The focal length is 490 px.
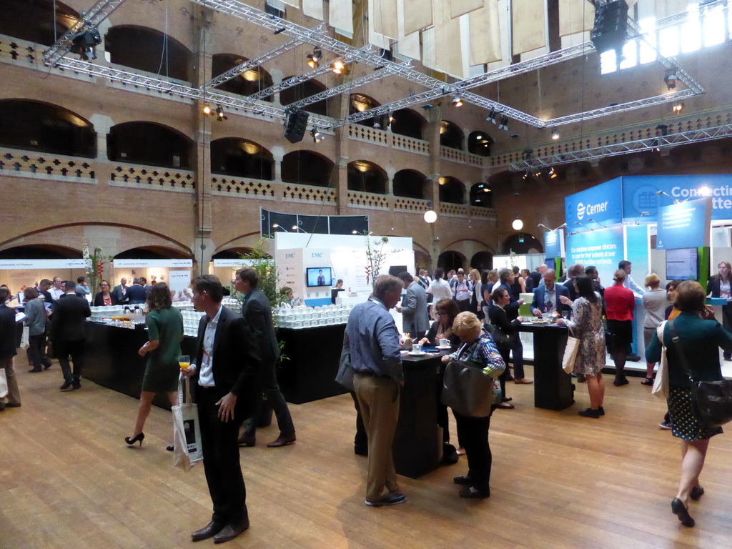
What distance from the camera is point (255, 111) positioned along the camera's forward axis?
46.0 ft

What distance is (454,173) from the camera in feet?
69.1

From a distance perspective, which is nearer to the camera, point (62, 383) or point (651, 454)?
point (651, 454)

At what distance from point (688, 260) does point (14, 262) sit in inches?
506

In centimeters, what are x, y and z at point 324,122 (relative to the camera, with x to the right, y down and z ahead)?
(-139, -505, 1611)

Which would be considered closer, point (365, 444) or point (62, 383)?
point (365, 444)

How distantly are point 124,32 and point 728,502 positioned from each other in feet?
56.0

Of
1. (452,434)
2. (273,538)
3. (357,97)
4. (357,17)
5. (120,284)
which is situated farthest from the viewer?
(357,97)

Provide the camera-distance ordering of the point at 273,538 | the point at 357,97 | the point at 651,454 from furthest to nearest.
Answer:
the point at 357,97, the point at 651,454, the point at 273,538

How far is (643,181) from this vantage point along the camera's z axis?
364 inches

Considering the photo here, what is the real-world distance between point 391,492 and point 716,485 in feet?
7.03

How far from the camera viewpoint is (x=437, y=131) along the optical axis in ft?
65.8

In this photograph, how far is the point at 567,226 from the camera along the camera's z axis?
11.4 m

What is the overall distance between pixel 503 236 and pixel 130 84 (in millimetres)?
16505

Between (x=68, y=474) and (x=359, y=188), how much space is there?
18.2m

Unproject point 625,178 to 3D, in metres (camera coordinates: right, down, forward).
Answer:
(4.88, -1.81, 9.12)

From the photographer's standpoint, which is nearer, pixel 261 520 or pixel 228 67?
pixel 261 520

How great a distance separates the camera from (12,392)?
5.70m

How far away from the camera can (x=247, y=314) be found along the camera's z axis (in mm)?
3910

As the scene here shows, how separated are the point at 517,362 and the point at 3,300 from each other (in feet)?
20.2

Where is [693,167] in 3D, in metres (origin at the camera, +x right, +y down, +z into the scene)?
(11.88, -3.88, 17.62)

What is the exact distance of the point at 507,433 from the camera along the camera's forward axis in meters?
4.38

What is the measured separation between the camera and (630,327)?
6008 millimetres
